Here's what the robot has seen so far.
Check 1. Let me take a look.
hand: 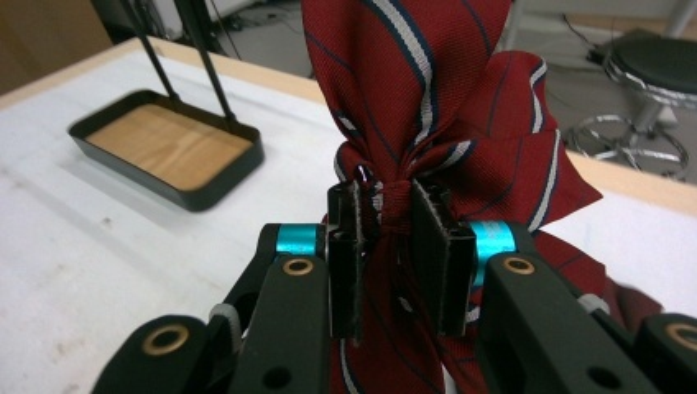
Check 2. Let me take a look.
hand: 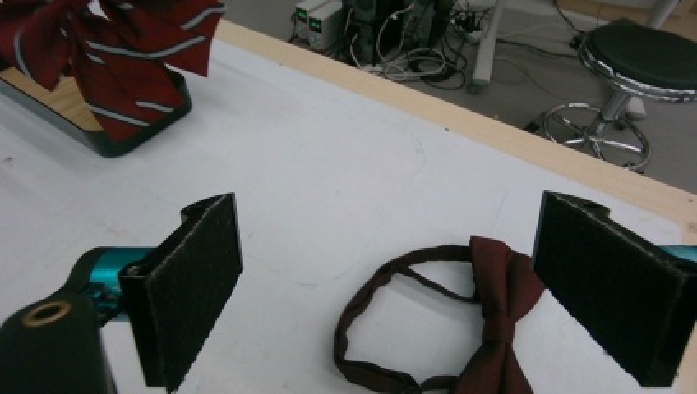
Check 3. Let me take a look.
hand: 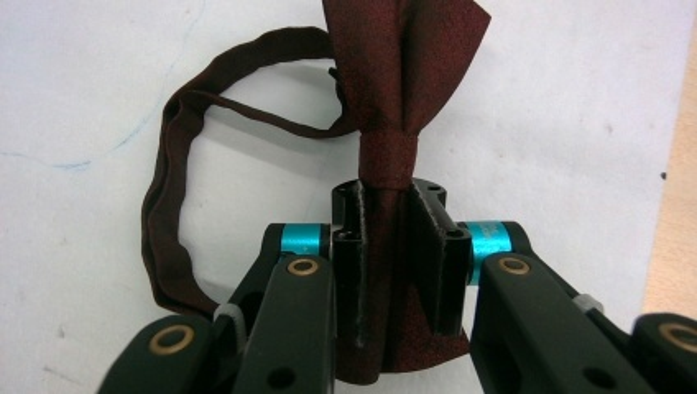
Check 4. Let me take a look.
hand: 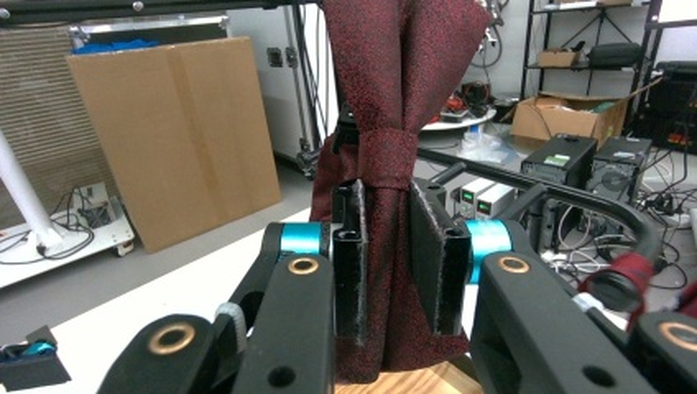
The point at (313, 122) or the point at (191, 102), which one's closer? point at (313, 122)
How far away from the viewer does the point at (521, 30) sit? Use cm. 284.4
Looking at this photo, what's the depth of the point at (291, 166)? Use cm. 258.2
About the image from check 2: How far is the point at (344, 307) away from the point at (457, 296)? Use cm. 7.3
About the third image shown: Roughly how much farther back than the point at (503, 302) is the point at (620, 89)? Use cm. 8.1
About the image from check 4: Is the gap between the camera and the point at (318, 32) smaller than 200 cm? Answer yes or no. Yes.
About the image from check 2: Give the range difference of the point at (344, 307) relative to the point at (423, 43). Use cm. -141.2
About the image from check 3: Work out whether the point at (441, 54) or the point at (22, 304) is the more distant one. point at (22, 304)
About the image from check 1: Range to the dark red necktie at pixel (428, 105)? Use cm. 10.1
